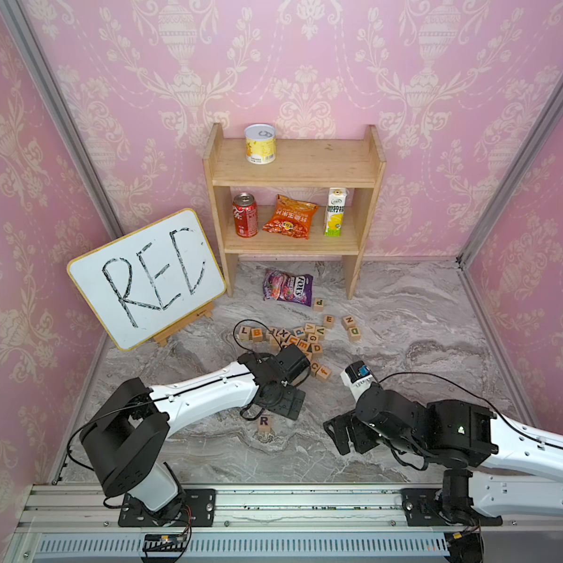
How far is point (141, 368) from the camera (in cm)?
97.0
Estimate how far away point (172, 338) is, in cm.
102.8
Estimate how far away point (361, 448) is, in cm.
60.2
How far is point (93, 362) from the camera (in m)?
1.04
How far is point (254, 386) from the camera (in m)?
0.58
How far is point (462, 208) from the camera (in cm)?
110.5
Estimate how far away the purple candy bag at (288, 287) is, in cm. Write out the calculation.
Endpoints: (264, 284), (313, 290)
Physical size ≈ 16.4 cm
Size in the image = √((313 − 264)² + (290 − 284)²) = 49 px
Focal length ≈ 350 px
Distance = focal length × physical size / size in the image = 350 × 16.4 / 49 = 117.1 cm
